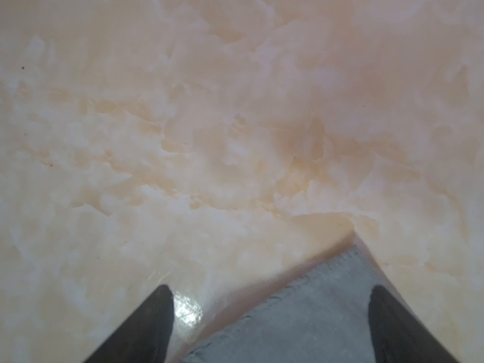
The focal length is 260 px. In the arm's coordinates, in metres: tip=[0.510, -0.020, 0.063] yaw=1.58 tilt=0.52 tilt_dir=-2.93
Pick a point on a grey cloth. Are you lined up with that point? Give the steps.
Grey cloth: pixel (302, 338)
Going straight down, the gripper lands at: (276, 254)
Offset right in the image: about 0.015 m
Offset up in the image: about -0.043 m
Image right, in the arm's axes = (cos(yaw), sin(yaw)) = (cos(1.58), sin(1.58)) = (-0.009, 1.000)
Image up, in the arm's axes = (-sin(yaw), cos(yaw)) = (-1.000, -0.009)
Move = offset right * image right + offset up * image up = 0.015 * (-0.009, 1.000) + (-0.043) * (-1.000, -0.009) = (0.043, 0.015) m
Target = tip + move = (0.510, -0.020) + (0.043, 0.015) = (0.553, -0.005) m
Length of the move = sqrt(0.043^2 + 0.015^2) = 0.046 m
Lined up (within 0.02 m)? 0.046 >= 0.02, so no
